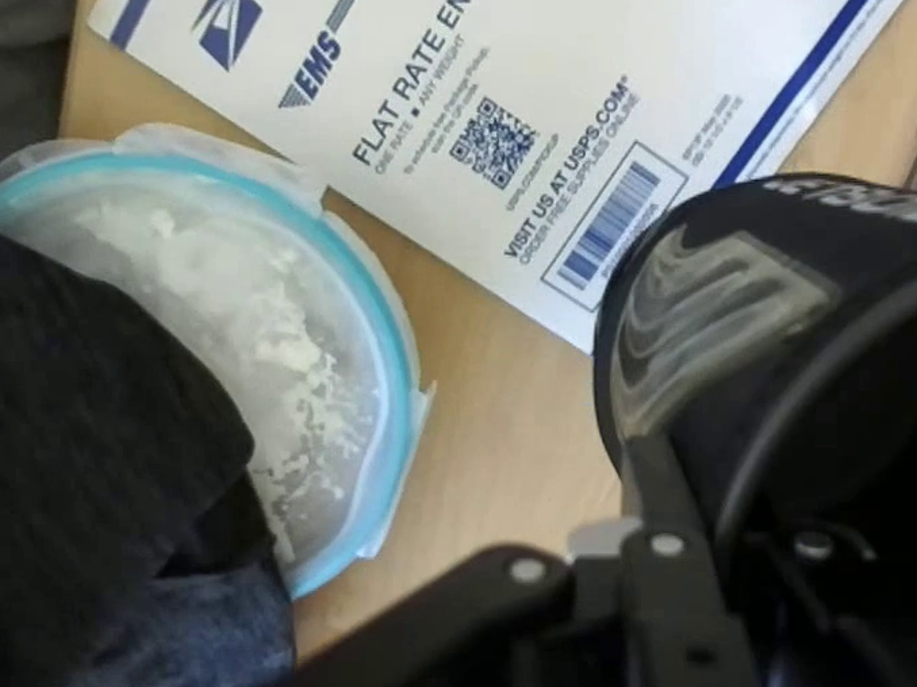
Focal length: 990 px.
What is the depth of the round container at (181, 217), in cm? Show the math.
Real size: about 14.3 cm
Edges: (100, 143), (397, 498)
Apparent size = sqrt((397 - 100)^2 + (498 - 143)^2) = 463 px
Distance from the camera = focal length * real size / apparent size = 990 * 14.3 / 463 = 30.6 cm
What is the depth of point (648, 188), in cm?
37.9
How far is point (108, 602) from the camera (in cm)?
29.9
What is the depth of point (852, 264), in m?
0.151
